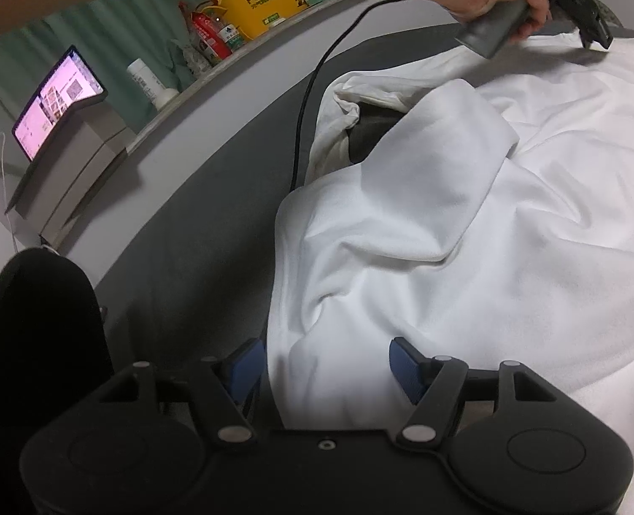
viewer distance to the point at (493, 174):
16 centimetres
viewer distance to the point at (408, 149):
17 centimetres
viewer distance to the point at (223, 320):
25 centimetres
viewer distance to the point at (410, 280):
17 centimetres
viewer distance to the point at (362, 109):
35 centimetres
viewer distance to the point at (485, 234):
16 centimetres
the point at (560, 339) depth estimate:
10 centimetres
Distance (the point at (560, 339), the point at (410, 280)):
9 centimetres
